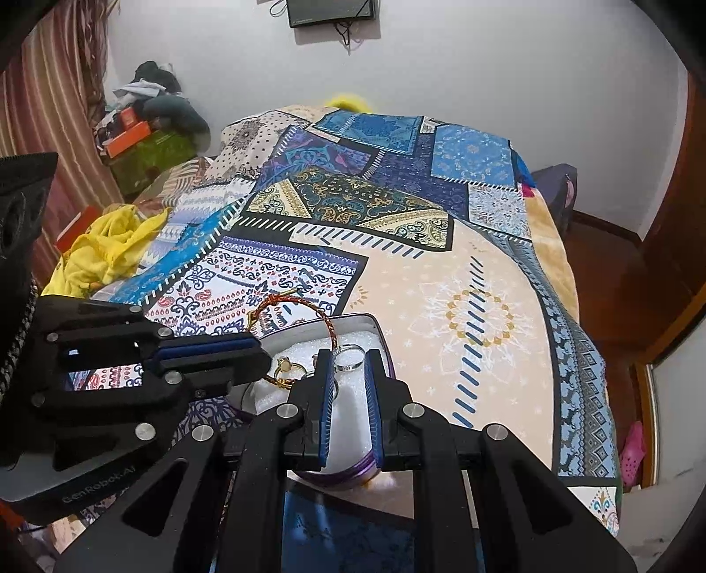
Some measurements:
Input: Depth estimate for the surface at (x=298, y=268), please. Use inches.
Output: 9.8 in
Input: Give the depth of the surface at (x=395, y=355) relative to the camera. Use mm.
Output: 174 mm
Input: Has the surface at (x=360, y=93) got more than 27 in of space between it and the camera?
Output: yes
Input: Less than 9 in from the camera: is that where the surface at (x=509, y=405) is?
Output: yes
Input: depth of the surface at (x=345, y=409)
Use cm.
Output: 13.2 cm
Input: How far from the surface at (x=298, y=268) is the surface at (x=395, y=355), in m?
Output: 0.123 m
